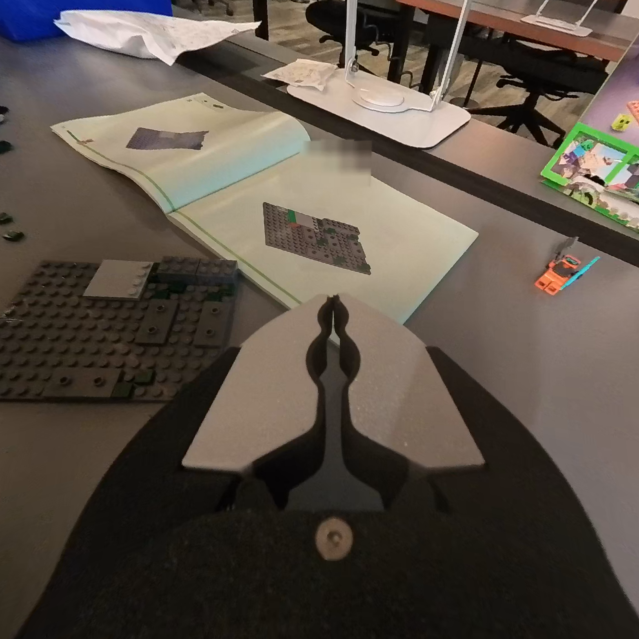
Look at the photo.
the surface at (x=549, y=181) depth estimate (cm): 33.7
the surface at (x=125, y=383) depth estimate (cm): 17.0
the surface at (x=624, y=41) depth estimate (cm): 101.2
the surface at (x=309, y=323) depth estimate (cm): 10.6
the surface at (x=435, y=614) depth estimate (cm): 4.2
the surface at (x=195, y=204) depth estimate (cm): 26.8
